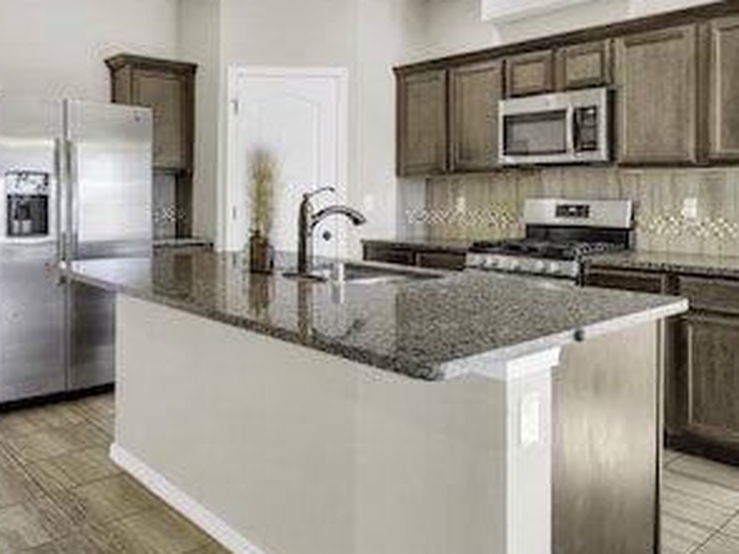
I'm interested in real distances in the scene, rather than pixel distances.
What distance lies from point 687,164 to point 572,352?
6.90 feet

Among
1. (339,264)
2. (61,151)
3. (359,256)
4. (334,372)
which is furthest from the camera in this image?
(359,256)

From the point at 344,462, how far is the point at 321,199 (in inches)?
125

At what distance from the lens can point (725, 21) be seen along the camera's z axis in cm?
313

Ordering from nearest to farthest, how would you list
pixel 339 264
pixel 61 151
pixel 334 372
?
pixel 334 372 < pixel 339 264 < pixel 61 151

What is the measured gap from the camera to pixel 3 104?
406 cm

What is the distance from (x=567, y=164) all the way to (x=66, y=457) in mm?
2959

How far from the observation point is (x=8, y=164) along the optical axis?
13.6 feet

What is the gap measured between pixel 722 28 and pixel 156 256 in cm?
299

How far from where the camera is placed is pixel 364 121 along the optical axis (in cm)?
497

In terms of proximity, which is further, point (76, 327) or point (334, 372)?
point (76, 327)

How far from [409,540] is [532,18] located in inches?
133

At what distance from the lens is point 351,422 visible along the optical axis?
79.2 inches

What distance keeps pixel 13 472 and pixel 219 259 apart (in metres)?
1.28

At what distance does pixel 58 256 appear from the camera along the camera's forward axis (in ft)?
14.5

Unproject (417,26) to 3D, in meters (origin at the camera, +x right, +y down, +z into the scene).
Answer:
(0.38, -1.96, 5.26)

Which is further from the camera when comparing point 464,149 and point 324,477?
point 464,149

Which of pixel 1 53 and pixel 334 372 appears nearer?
pixel 334 372

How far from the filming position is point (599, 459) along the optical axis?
74.2 inches

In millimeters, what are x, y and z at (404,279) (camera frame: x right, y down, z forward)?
(147, 0, 2721)

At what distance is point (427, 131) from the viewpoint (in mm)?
4864

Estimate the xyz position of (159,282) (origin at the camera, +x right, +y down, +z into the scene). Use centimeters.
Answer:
(-71, 0, 253)

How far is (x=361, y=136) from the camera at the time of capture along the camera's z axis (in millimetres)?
4970
